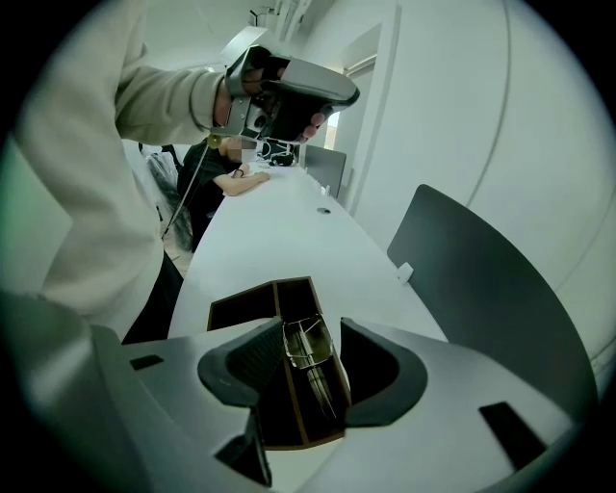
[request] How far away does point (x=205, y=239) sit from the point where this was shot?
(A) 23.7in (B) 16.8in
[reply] B
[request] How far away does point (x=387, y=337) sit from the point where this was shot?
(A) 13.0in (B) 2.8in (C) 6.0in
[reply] B
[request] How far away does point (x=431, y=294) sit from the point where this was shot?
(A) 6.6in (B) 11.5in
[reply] B
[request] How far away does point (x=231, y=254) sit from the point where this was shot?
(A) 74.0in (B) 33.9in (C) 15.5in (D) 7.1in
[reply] C
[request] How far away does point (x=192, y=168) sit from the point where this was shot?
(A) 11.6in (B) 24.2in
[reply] B
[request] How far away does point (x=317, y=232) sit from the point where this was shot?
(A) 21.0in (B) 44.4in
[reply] A
